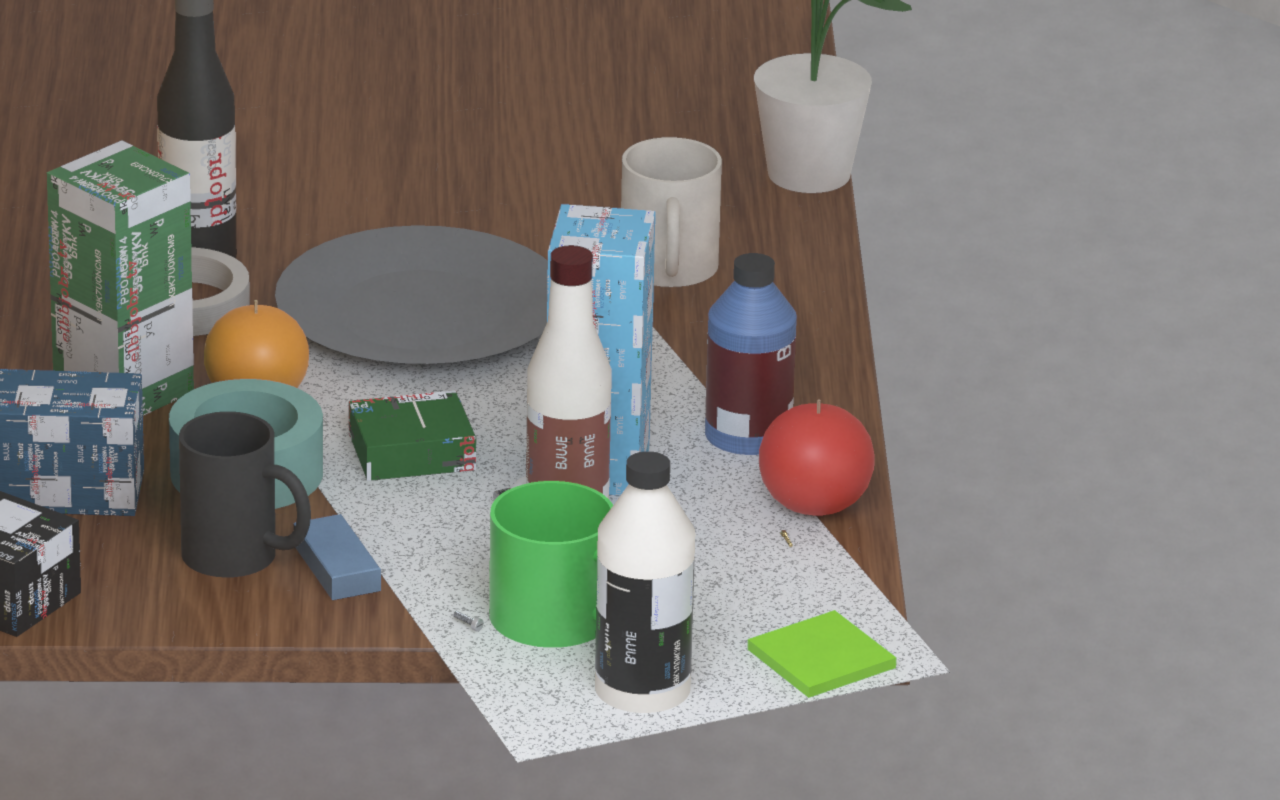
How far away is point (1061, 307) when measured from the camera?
6.541 m

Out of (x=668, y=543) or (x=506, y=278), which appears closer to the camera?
(x=668, y=543)

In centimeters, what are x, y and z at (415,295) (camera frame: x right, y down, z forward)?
(-17.4, -8.1, 452.8)

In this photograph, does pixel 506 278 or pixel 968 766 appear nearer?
pixel 506 278

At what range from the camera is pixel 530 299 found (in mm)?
4512

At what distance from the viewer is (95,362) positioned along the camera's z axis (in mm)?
4341

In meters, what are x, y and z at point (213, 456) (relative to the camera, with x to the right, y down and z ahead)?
(-0.301, 0.040, 4.116)

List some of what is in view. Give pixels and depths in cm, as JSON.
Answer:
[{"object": "block", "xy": [339, 558], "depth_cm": 415.0}, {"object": "bolt", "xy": [469, 620], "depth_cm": 410.5}]

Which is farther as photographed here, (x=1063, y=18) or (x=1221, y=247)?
(x=1063, y=18)

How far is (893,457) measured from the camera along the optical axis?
6.238 meters

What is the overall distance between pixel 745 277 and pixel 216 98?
482 millimetres

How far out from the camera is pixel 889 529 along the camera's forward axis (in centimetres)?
424.1

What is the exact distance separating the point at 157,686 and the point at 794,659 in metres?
1.842

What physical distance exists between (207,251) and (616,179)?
36.8cm

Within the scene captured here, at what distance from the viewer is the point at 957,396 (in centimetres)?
635.7

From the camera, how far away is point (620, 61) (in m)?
4.907

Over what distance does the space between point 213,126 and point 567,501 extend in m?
0.549

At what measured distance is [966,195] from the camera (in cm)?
677.5
